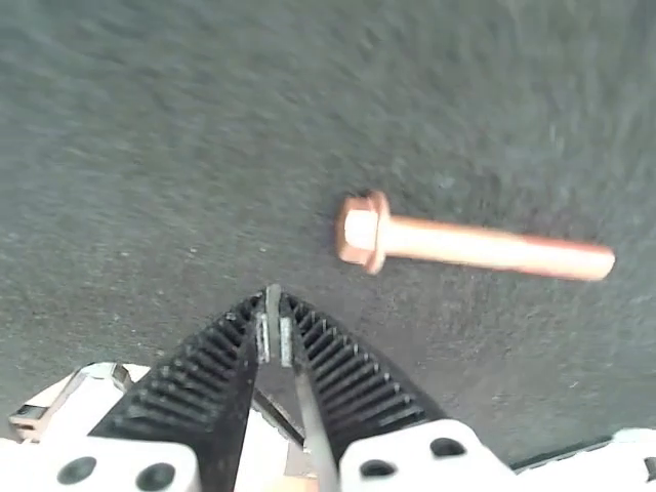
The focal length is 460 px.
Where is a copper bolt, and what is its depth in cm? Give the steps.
Location: (472, 240)
Endpoints: (335, 223), (567, 279)
Span in pixels = sqrt((567 - 335)**2 + (279 - 223)**2) = 239 px
Physical span ~ 7.2 cm
Depth = focal length * physical span / span in pixels = 460 * 7.2 / 239 = 13.9 cm
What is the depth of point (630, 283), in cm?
13.8
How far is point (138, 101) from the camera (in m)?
0.12
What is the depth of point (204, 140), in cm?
12.6
